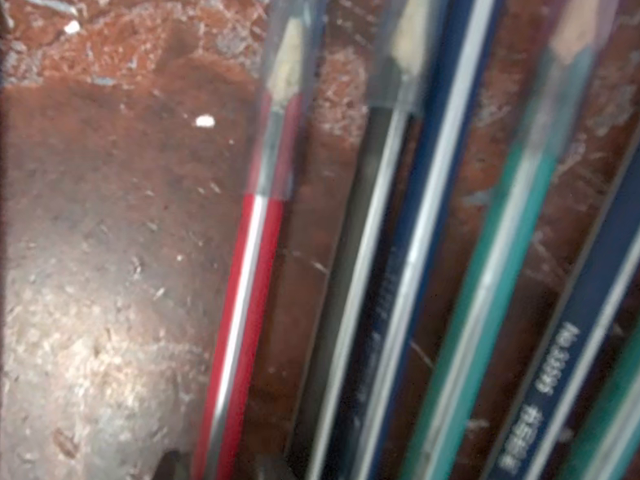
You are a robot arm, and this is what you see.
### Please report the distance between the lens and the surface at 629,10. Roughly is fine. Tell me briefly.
Approximately 98 millimeters.

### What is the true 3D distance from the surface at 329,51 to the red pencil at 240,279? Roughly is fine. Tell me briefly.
~41 millimeters

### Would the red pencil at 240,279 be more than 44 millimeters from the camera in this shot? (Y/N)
Y

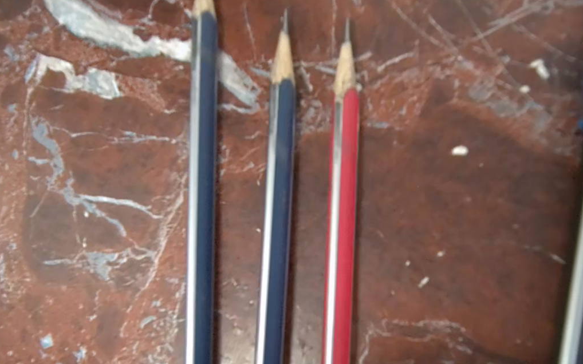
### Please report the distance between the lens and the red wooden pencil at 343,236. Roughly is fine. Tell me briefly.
Approximately 94 millimeters.

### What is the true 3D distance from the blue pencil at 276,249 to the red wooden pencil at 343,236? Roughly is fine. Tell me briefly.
~18 millimeters

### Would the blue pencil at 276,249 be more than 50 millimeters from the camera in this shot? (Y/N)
Y

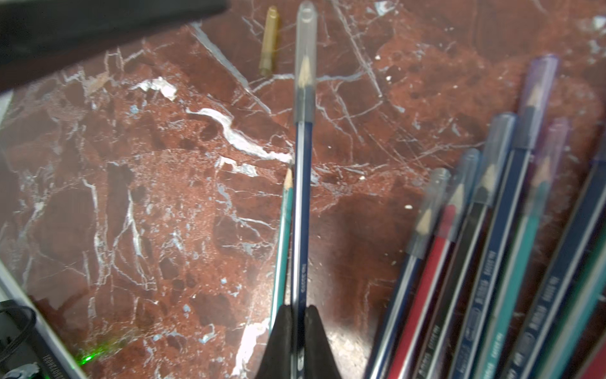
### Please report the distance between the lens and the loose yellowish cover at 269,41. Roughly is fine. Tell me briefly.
Approximately 158 millimeters.

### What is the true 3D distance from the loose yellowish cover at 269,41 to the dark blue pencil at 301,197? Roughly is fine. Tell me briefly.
~126 millimeters

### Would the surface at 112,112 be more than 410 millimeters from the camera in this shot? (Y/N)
N

